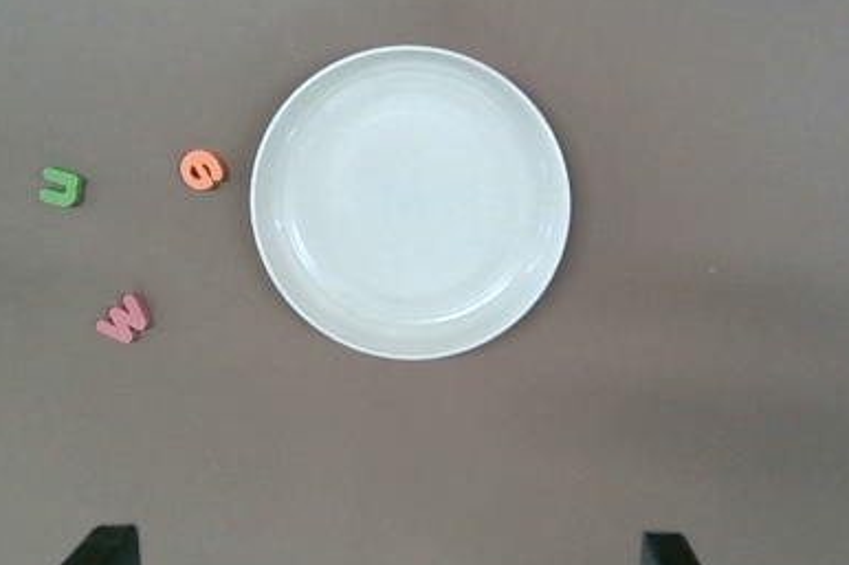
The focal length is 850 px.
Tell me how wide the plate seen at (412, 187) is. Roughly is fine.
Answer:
About 20 centimetres across.
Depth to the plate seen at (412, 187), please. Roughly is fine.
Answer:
Around 55 centimetres.
